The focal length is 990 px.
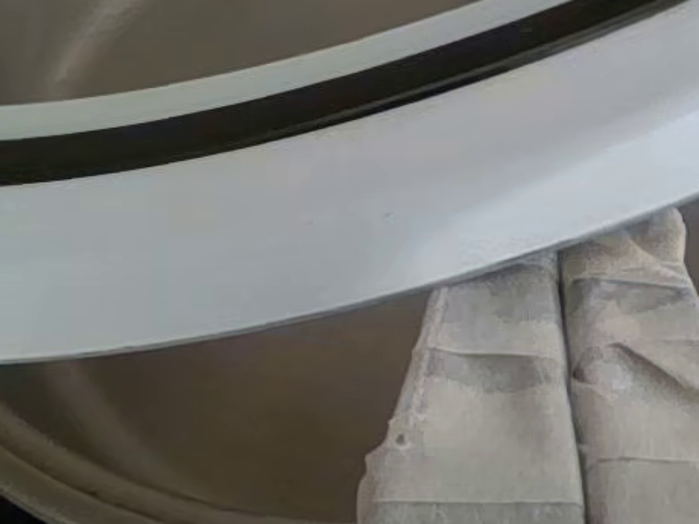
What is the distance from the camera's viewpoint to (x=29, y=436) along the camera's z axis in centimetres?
21.2

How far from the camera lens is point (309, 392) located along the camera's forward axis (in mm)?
309

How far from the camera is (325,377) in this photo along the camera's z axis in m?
0.31

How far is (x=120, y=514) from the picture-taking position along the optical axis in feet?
0.64

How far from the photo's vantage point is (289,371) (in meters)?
0.31

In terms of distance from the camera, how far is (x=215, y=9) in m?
0.37

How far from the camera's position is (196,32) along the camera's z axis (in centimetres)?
37.2

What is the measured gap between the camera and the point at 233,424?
0.30 meters
